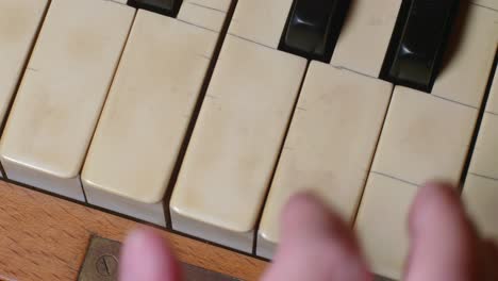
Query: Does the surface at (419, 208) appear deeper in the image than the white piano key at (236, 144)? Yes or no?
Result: No
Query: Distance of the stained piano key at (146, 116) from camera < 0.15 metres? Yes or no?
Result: No
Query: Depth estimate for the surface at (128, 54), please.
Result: Approximately 0.337 metres
